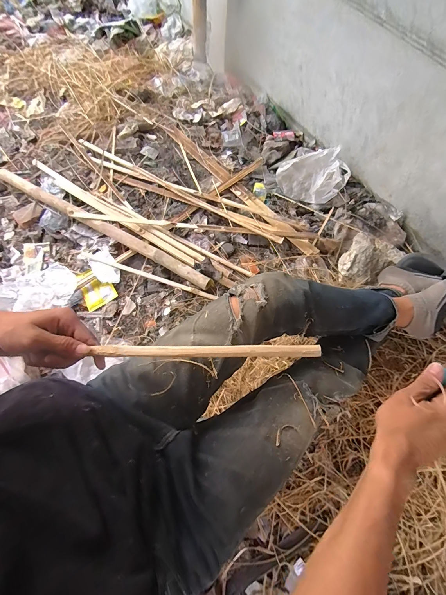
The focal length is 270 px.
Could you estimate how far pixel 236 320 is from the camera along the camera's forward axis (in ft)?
1.664

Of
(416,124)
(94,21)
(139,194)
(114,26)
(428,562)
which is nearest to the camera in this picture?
(428,562)

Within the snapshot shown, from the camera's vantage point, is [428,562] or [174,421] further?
[428,562]

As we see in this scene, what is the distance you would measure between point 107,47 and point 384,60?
1298mm

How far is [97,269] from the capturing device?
903 millimetres

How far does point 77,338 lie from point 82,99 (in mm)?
1276

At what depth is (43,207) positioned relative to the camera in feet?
3.186

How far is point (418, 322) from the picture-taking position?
0.702 metres

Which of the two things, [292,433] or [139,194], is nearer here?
[292,433]

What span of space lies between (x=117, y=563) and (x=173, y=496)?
0.322ft

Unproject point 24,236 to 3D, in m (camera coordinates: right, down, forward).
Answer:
(-0.698, -0.213, 0.946)

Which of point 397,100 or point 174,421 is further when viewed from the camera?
point 397,100

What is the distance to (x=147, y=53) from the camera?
1.354m

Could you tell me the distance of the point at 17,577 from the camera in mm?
234

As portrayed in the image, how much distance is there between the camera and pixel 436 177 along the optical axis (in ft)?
2.641

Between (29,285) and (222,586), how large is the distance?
37.31 inches

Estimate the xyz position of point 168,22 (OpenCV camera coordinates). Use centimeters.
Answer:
(-29.1, -146.5, 144.1)

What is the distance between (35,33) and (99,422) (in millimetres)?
1911

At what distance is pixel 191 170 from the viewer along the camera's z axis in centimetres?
109.7

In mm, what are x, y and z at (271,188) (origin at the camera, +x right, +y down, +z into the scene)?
(193, -436, 1080)

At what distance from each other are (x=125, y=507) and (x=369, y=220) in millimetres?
1028

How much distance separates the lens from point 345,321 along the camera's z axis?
2.028 feet

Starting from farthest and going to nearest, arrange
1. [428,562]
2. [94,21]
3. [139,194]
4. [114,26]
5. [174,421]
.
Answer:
[94,21]
[114,26]
[139,194]
[428,562]
[174,421]
